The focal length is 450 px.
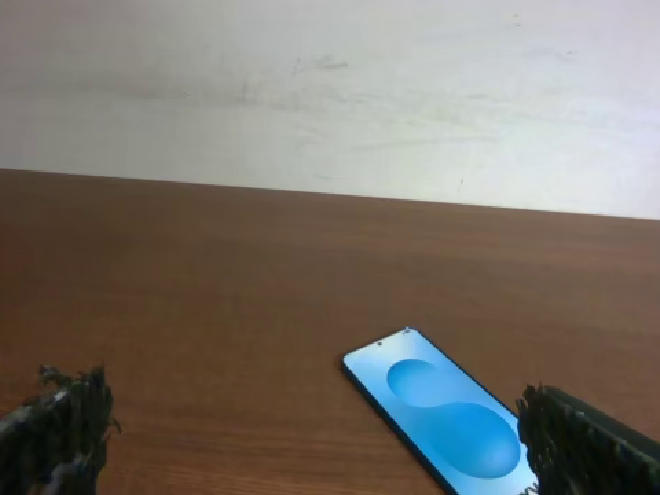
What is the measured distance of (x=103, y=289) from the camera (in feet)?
1.33

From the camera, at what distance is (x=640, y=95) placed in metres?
0.53

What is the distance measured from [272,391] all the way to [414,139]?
389 millimetres

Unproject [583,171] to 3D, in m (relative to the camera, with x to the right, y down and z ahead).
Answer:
(0.332, -0.100, 0.584)

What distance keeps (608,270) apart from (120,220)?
557 mm

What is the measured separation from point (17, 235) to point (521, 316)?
1.727ft

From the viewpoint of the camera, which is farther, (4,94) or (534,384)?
(4,94)

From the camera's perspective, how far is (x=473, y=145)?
22.77 inches

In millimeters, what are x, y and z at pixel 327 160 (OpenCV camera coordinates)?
(-3, -118, 603)

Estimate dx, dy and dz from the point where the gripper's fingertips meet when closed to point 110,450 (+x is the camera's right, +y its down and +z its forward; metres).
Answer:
(-0.130, 0.089, 0.171)

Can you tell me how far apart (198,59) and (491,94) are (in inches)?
14.30

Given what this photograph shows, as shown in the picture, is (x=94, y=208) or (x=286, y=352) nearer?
(x=286, y=352)

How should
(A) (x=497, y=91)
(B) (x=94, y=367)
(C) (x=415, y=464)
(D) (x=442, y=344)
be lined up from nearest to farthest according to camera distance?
(C) (x=415, y=464) < (B) (x=94, y=367) < (D) (x=442, y=344) < (A) (x=497, y=91)

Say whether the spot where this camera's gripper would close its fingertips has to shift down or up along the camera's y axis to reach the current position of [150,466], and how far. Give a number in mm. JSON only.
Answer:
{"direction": "down", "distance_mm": 94}

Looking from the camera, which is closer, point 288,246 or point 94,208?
point 288,246

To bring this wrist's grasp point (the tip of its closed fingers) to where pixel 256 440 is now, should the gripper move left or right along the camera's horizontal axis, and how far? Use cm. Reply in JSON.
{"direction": "left", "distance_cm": 4.4}

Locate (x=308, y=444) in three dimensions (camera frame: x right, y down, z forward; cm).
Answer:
(-1.3, 12.3, 27.8)

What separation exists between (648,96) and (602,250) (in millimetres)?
194

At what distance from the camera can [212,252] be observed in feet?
1.56

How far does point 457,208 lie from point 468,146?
83mm

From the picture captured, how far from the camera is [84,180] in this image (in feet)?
2.03

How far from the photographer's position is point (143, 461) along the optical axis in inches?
10.28

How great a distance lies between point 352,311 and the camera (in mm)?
400

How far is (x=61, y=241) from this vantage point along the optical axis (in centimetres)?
47.6

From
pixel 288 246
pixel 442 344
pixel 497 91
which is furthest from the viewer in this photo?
pixel 497 91

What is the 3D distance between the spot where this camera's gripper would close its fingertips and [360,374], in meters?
0.24

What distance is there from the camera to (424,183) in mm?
610
